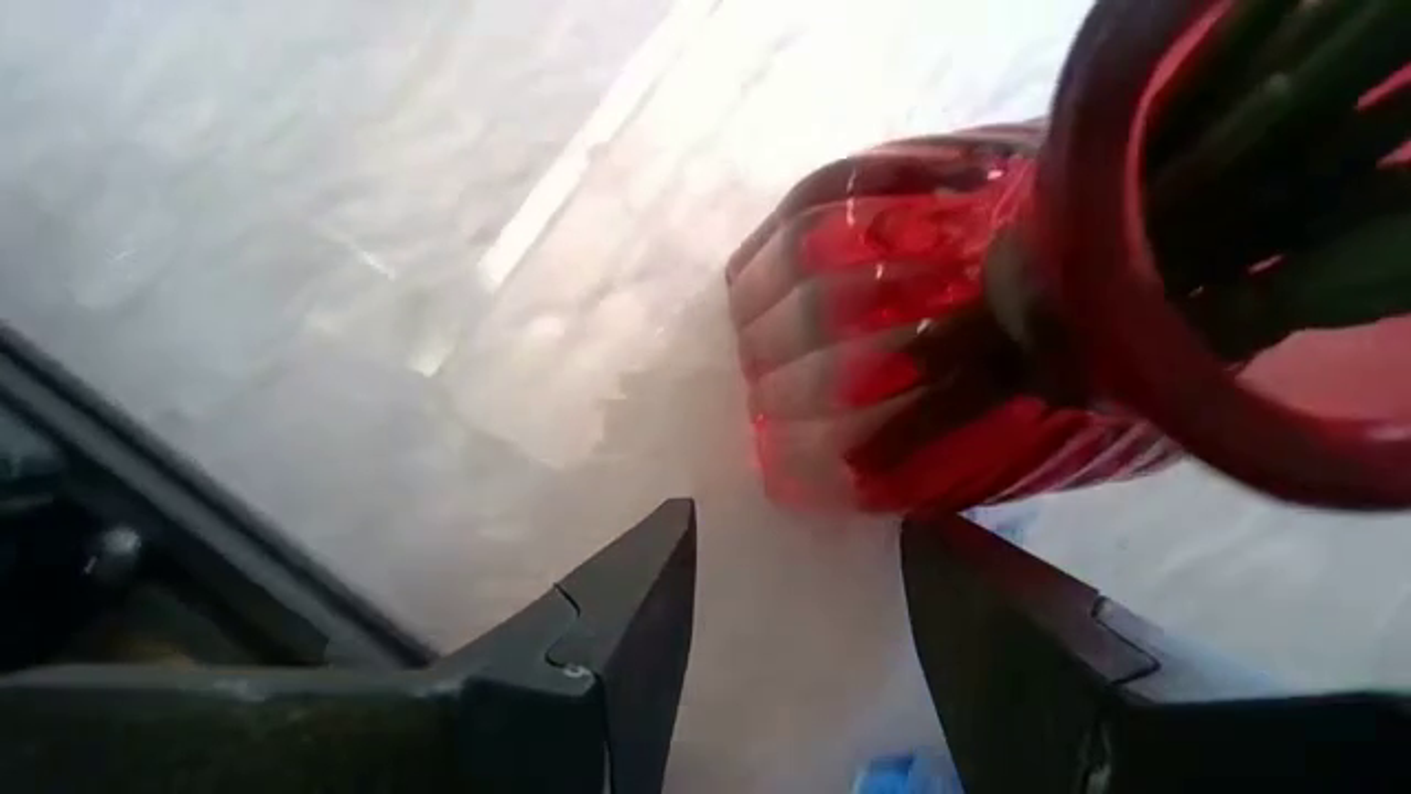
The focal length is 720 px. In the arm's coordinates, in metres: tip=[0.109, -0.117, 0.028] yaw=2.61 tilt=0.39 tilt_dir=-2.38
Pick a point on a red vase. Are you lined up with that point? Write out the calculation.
Red vase: pixel (927, 351)
Where the gripper would land: (736, 498)
Error right in the picture ~ 0.014 m
Error up in the picture ~ 0.025 m
Picture right, in the arm's axes = (cos(yaw), sin(yaw)) = (cos(2.61), sin(2.61)) = (-0.862, 0.507)
Picture up, in the arm's axes = (-sin(yaw), cos(yaw)) = (-0.507, -0.862)
Move = error right * picture right + error up * picture up = 0.014 * (-0.862, 0.507) + 0.025 * (-0.507, -0.862) = (-0.025, -0.014) m
Target = tip + move = (0.109, -0.117) + (-0.025, -0.014) = (0.084, -0.131) m
Length of the move = sqrt((-0.025)**2 + (-0.014)**2) = 0.029 m
Lined up (within 0.02 m)? 0.029 >= 0.02, so no
